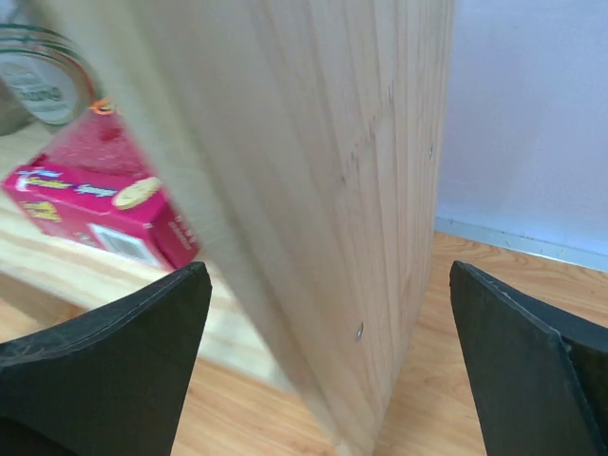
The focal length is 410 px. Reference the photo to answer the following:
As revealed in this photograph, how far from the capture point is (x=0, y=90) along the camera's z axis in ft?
1.051

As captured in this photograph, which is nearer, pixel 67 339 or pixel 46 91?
pixel 67 339

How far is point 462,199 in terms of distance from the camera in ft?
1.477

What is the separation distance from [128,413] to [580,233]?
1.495 feet

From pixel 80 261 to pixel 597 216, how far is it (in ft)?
1.453

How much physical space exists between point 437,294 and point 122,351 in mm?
376

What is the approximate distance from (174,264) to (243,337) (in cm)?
5.5

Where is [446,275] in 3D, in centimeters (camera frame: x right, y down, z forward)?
(15.4, 5.1, 43.1)

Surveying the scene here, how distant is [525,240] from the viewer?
17.27 inches

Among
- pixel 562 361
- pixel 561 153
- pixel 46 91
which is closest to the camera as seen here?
pixel 562 361

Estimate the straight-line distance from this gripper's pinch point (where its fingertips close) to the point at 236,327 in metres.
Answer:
0.064

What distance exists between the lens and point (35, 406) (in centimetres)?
6.6

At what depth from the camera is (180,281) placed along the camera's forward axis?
0.126m

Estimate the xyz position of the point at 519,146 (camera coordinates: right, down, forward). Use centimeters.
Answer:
(20.1, -7.6, 36.7)

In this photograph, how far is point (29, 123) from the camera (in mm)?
348

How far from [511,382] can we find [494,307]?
0.062ft

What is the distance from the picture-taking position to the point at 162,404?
0.368 feet

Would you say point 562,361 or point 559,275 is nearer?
point 562,361

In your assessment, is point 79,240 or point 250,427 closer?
point 79,240

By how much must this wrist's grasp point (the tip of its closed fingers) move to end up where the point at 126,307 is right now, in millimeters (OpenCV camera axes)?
(-48, 3, -44)

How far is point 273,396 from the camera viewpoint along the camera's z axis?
0.385 metres

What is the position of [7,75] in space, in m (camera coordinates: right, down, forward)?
(-0.182, -0.094, 0.259)

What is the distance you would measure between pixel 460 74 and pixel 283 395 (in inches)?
13.03

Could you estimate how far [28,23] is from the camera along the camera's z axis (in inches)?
9.50

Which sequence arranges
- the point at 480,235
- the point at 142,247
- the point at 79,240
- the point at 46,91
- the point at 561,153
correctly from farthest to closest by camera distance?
the point at 480,235 > the point at 561,153 > the point at 46,91 > the point at 79,240 > the point at 142,247

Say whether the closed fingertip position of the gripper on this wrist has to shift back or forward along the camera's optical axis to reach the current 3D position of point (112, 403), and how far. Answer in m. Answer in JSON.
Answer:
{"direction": "back", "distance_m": 0.062}

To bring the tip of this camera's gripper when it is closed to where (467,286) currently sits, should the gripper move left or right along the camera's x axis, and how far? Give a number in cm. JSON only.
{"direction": "right", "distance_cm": 4.9}
